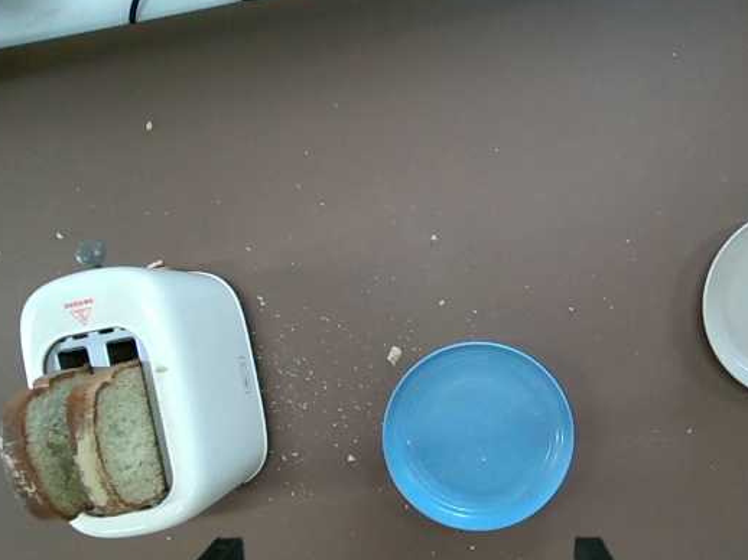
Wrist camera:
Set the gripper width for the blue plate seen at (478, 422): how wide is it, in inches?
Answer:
7.7 inches.
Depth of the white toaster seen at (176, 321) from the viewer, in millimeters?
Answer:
459 millimeters.
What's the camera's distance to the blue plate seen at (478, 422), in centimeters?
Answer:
59.3 centimeters.
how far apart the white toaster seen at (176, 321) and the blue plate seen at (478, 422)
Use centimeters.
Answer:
30.7 centimeters.
